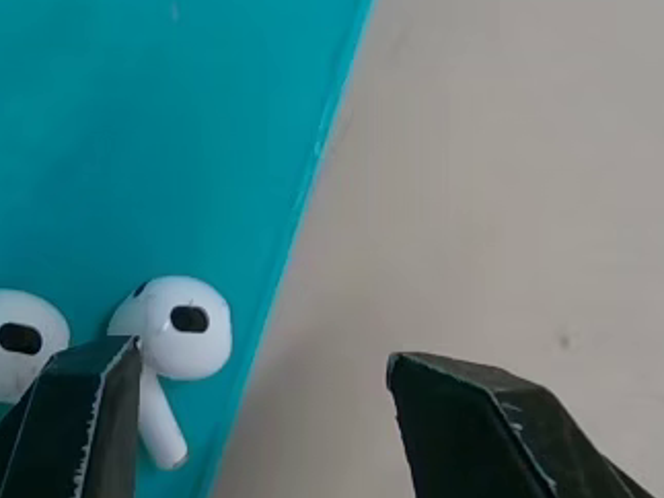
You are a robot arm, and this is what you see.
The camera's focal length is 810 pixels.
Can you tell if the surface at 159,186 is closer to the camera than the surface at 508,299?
yes
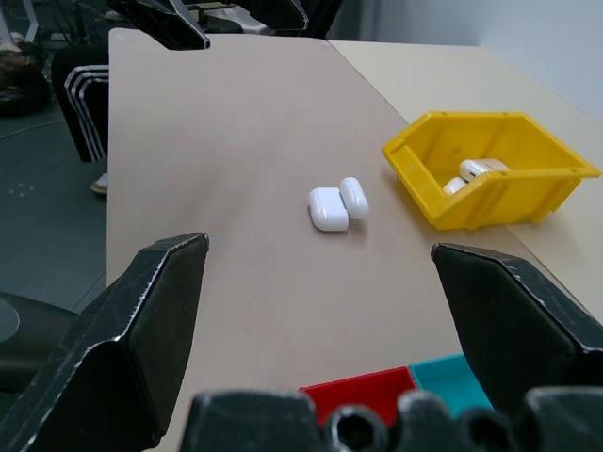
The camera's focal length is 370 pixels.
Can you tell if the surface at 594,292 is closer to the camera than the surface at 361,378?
no
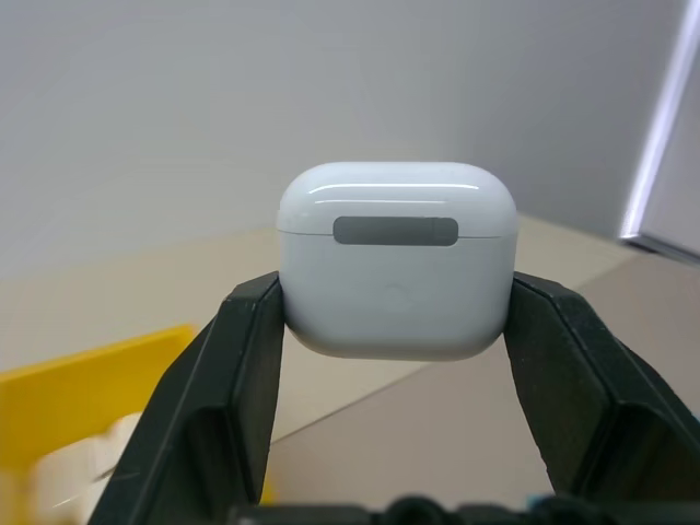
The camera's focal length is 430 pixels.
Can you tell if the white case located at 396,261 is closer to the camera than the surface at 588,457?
no
